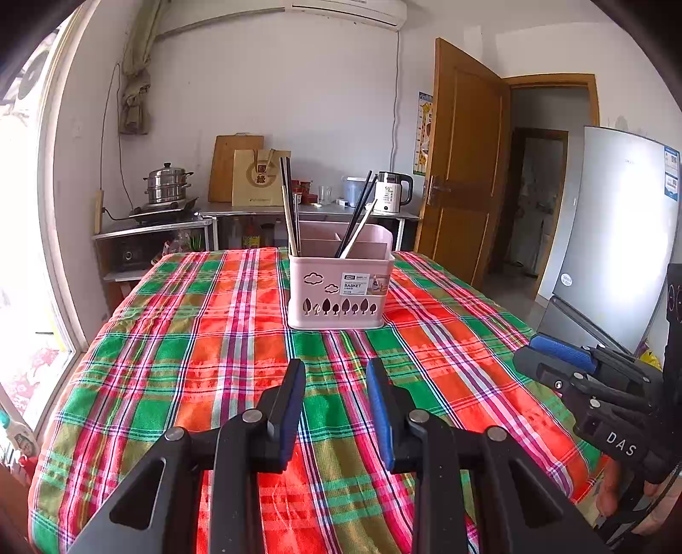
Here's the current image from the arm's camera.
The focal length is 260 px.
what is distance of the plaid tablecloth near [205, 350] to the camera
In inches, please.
Approx. 12.0 in.
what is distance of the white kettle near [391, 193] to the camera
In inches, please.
Approx. 51.2 in.
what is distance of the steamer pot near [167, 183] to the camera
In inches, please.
Approx. 42.3 in.
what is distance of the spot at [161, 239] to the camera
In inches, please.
Approx. 45.9 in.
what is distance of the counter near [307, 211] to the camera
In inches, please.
Approx. 49.8 in.
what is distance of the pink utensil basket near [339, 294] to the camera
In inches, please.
Approx. 14.5 in.
